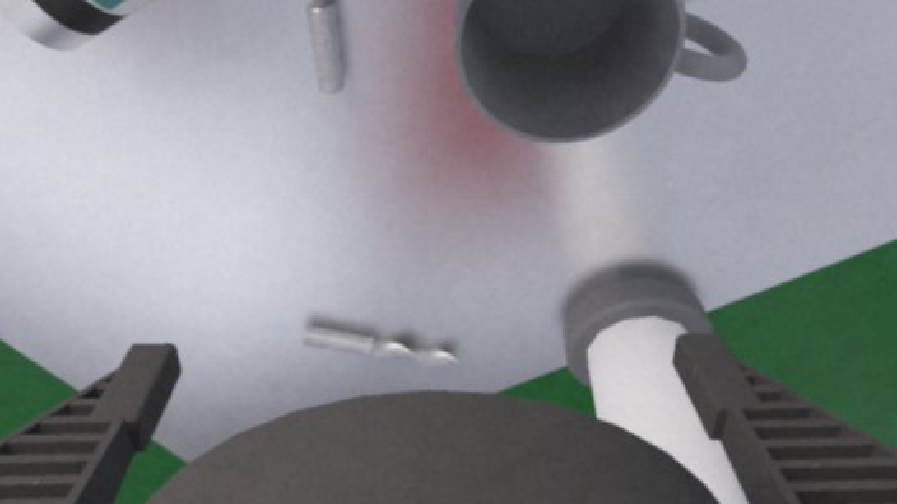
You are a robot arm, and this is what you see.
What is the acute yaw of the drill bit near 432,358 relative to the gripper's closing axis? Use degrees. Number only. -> 14
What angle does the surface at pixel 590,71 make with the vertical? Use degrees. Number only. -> 2
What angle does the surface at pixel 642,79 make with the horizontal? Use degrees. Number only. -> 90
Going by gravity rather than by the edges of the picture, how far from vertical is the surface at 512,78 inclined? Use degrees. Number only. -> 2
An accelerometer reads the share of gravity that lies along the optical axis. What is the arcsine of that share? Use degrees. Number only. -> 49
